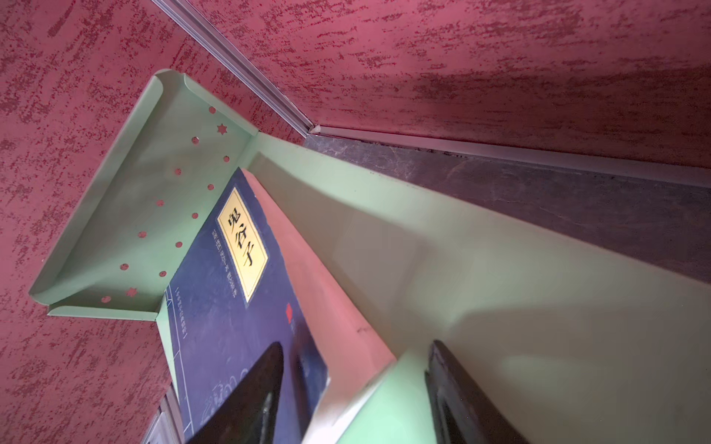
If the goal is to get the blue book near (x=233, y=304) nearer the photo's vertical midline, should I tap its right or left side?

left

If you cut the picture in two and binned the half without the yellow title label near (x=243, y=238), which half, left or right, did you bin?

right

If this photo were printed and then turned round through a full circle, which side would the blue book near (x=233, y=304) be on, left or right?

left

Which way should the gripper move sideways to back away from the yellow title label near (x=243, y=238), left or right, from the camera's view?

right

